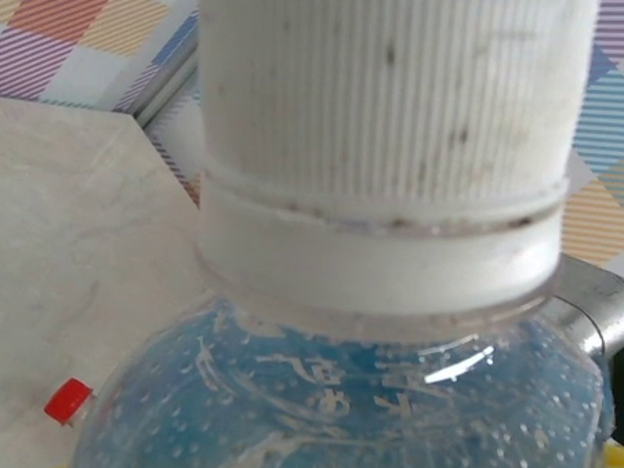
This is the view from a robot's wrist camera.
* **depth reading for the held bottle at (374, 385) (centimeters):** 6.4
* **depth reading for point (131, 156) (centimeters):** 73.5
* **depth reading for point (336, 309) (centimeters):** 6.5
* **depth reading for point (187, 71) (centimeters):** 78.6
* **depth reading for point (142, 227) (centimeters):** 65.6
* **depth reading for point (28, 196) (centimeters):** 55.4
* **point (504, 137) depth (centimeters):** 5.9
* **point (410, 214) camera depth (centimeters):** 6.0
